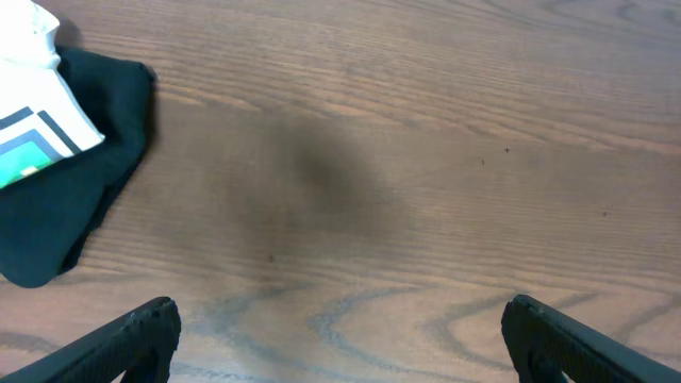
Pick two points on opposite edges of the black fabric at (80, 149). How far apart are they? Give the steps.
Real span ≈ 21.4 cm
Edge pixels: (24, 286), (117, 60)
Span in pixels = √((117 − 24)² + (286 − 60)²) = 244 px
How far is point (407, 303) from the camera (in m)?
0.325
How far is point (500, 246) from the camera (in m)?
0.361
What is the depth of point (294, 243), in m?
0.329
